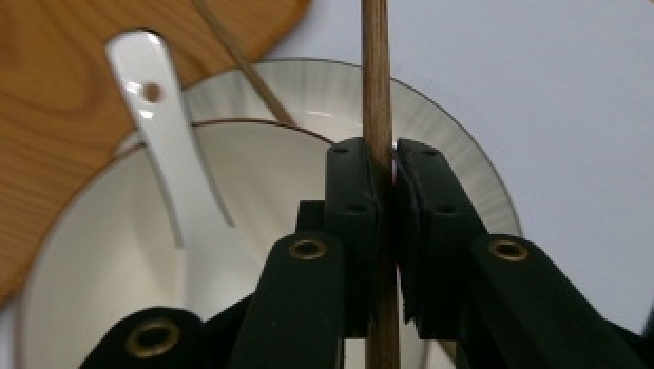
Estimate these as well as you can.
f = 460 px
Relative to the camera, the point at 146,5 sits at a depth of 24.7 centimeters.
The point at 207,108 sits 21.0 centimeters from the camera.
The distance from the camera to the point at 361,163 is 9.6 centimeters.
